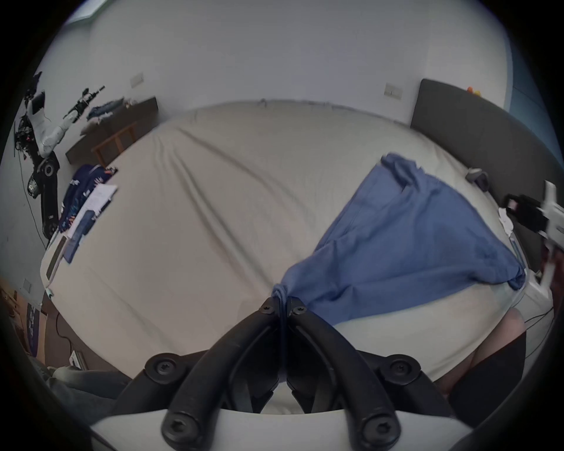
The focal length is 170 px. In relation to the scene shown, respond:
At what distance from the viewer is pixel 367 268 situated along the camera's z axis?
19.7cm

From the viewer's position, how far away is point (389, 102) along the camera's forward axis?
0.926 m

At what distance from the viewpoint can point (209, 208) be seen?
0.849ft

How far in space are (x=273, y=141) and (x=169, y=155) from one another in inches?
12.86

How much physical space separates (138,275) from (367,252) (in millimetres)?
329

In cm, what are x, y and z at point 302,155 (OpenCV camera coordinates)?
(4.8, -17.3, 38.4)

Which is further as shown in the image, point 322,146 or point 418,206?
point 322,146

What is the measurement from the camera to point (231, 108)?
0.844 metres

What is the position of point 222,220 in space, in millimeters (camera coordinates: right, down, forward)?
(-90, -9, 242)

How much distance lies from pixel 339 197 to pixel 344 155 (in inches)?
7.64

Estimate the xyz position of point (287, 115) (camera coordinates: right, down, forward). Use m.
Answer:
(0.025, -0.536, 0.692)

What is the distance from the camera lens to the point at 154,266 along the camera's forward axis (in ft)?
0.616

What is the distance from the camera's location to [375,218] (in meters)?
0.248

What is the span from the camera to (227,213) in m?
0.251

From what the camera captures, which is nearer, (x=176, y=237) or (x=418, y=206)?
(x=176, y=237)

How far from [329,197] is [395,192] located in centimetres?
16.8

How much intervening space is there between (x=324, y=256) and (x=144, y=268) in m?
0.253

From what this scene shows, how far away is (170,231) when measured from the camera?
0.745 ft

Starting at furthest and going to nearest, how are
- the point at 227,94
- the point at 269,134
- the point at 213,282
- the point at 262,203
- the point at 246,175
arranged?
the point at 227,94
the point at 269,134
the point at 246,175
the point at 262,203
the point at 213,282

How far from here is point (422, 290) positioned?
0.172m

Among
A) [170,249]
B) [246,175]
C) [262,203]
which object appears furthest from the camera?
[246,175]

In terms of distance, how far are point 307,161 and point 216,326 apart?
14.12 inches
